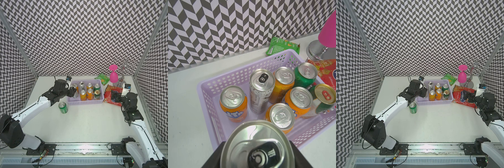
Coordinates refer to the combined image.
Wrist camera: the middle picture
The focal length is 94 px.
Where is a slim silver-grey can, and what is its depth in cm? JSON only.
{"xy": [256, 145], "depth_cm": 7.8}
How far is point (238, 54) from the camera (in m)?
0.428
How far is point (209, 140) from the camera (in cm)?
27.4
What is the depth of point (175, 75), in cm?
35.3
